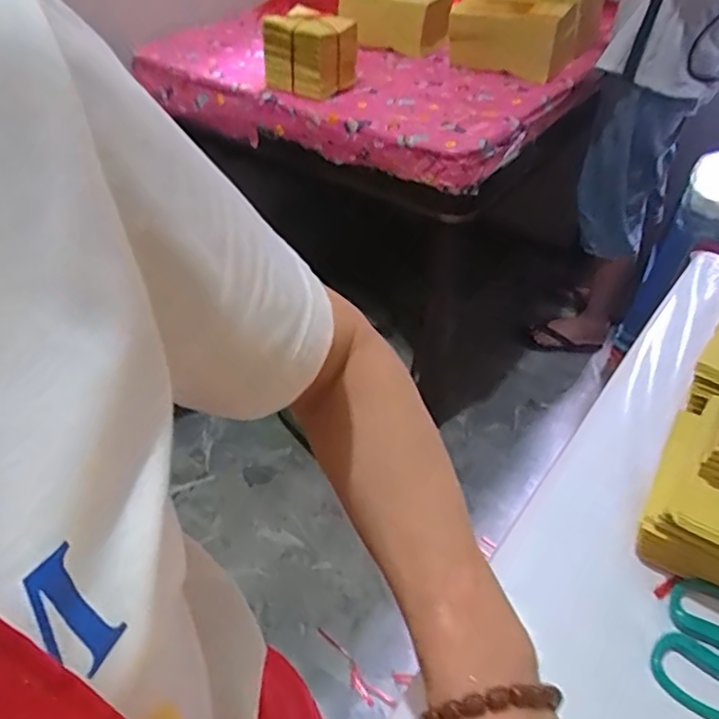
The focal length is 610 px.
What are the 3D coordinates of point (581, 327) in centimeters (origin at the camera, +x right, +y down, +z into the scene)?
(69.6, -10.2, 189.8)

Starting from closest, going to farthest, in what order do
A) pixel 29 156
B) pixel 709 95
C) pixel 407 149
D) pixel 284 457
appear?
pixel 29 156 < pixel 407 149 < pixel 709 95 < pixel 284 457

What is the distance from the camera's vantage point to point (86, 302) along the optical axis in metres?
0.17

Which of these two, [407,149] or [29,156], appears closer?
[29,156]

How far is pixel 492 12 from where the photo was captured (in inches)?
54.77

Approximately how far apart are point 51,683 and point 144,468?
5.8 centimetres

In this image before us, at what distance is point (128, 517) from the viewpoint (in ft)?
0.54

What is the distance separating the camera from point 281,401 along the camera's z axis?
0.853ft

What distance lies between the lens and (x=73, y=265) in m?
0.17

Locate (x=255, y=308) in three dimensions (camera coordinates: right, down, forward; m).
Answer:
(-0.040, -0.020, 0.234)

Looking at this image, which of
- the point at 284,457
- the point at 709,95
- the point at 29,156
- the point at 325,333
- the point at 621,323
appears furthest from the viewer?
the point at 621,323

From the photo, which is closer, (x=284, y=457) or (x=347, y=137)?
(x=347, y=137)

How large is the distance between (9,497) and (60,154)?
0.299ft

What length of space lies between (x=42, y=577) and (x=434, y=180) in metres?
1.08

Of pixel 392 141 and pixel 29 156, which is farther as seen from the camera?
pixel 392 141

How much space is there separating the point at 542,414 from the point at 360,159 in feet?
3.22

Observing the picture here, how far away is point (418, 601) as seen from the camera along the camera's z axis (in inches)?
10.74

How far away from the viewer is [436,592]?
270mm

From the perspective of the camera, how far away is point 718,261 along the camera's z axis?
68.3 cm

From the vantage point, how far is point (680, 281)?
0.67 m

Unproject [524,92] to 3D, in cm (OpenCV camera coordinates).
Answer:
(35.2, -56.8, 128.4)

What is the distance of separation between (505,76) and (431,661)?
4.329 feet
